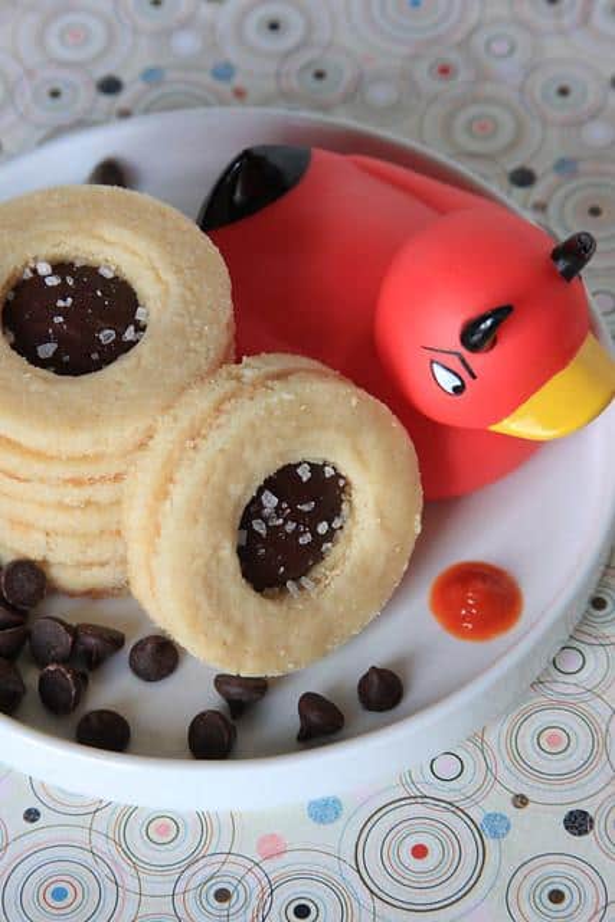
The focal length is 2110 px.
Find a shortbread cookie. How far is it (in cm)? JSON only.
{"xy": [283, 522], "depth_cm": 37.1}
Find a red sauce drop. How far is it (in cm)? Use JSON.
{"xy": [476, 601], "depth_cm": 38.7}
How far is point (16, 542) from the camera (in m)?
0.38
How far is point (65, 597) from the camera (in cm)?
39.0
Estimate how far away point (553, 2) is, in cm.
49.6
